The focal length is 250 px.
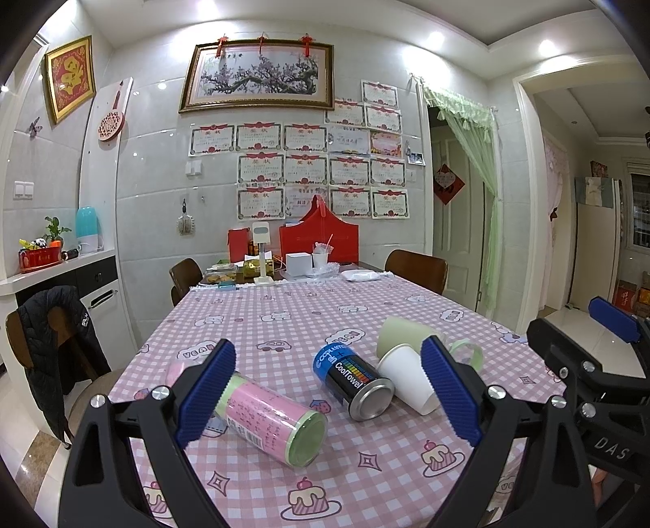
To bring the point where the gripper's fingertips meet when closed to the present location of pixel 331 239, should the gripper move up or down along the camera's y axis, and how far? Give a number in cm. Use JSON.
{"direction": "up", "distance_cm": 20.0}

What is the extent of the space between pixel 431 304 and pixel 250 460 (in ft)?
2.054

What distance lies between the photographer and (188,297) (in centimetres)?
74.1

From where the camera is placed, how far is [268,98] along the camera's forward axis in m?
1.227

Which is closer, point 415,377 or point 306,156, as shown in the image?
point 415,377

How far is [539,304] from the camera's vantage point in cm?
181.9

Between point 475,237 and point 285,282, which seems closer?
point 285,282

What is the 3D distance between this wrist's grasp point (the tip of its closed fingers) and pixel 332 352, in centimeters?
21.7

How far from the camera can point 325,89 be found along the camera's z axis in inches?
51.04

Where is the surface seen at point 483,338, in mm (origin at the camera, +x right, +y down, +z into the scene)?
(342, 145, 456)

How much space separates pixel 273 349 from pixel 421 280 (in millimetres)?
782

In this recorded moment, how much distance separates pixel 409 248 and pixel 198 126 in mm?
1595

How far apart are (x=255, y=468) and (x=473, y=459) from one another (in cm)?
24.7

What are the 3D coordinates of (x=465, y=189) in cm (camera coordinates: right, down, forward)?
(135.8, -80.7, 209.6)

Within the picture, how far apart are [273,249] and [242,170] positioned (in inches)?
19.85

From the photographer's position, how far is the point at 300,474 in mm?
193

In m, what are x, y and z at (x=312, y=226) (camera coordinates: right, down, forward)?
(-0.072, -0.229, 1.256)

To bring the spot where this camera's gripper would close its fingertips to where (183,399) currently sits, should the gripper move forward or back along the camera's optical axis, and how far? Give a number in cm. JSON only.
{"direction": "back", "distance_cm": 6.4}

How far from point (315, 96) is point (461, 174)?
5.331ft

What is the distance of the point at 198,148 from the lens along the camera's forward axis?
1.196m

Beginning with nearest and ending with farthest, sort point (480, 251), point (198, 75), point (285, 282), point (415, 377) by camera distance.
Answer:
1. point (415, 377)
2. point (285, 282)
3. point (198, 75)
4. point (480, 251)

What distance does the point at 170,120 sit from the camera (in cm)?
109.6

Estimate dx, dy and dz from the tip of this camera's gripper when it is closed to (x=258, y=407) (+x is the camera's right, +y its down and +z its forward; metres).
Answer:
(-0.068, 0.101, 0.087)

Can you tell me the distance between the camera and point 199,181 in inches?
48.91

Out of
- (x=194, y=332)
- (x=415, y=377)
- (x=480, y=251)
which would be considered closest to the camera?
(x=415, y=377)

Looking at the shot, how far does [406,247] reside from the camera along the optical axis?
1675mm
